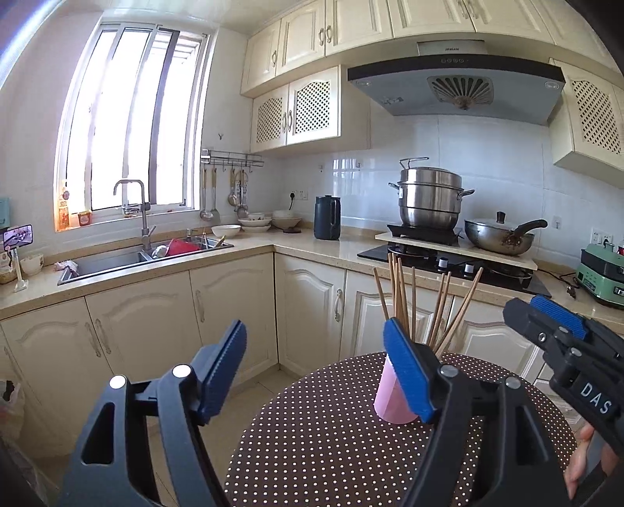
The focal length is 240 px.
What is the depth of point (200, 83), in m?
1.14
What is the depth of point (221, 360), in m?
0.08
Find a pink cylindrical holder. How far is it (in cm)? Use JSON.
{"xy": [390, 403], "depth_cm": 28.3}
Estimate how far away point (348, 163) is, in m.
1.43
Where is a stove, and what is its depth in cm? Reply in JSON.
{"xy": [501, 275], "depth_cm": 68.6}
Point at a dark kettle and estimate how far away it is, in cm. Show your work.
Pixel: (328, 206)
Edge pixels: (314, 217), (340, 217)
Size in the image = 340 - 314 = 26 px
Real size ≈ 13.3 cm
Depth = focal length * real size / size in the image = 240 * 13.3 / 26 = 122.8 cm
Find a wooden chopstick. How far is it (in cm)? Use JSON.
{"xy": [453, 326], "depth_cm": 28.0}
